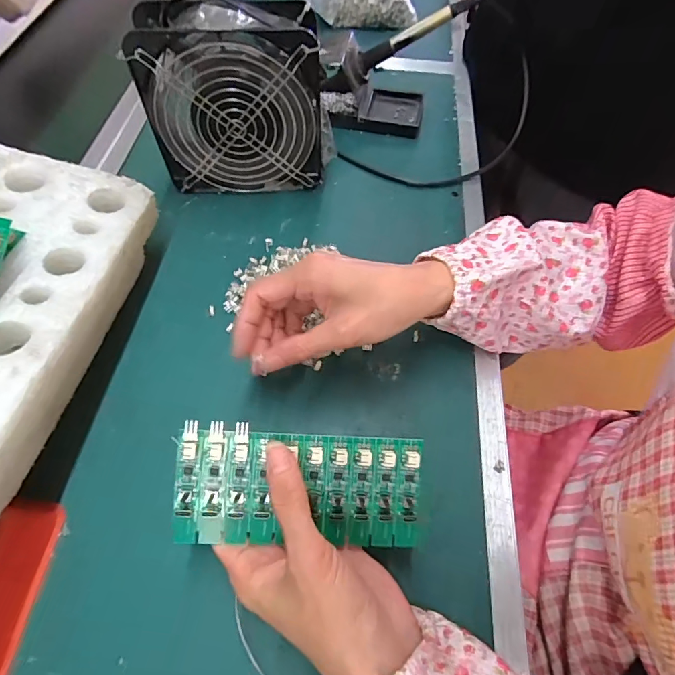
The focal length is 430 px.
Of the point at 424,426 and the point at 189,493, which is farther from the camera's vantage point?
the point at 424,426

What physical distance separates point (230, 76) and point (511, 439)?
1.462 feet

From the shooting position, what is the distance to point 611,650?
30.8cm

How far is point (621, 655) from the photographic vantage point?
0.987ft

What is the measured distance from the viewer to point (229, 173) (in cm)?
41.9

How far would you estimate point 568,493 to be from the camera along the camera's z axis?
38.6cm

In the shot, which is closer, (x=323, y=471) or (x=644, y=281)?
(x=323, y=471)

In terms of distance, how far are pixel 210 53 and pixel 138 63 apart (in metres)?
0.056

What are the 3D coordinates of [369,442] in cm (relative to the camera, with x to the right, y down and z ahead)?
(1.9, 6.2, 25.1)

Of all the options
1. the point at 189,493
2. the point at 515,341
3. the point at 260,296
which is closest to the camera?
the point at 189,493

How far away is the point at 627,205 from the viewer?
0.331 m

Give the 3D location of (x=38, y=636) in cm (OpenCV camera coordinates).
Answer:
(-17.5, 17.5, 25.0)

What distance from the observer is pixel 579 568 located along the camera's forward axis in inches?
13.22

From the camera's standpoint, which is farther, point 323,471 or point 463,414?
point 463,414

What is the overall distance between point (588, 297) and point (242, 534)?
292mm

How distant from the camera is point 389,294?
0.276 metres

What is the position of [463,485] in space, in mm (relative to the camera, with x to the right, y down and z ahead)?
(89, 104, 300)

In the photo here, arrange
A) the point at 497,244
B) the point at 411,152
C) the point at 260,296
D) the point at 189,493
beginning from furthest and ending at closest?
the point at 411,152 > the point at 497,244 > the point at 260,296 > the point at 189,493

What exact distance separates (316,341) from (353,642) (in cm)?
16.1

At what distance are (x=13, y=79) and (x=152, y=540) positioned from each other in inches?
25.87

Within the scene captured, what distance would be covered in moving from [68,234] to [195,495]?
0.695 feet

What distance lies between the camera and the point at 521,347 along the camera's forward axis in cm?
35.5

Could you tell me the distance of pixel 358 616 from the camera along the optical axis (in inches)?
7.88
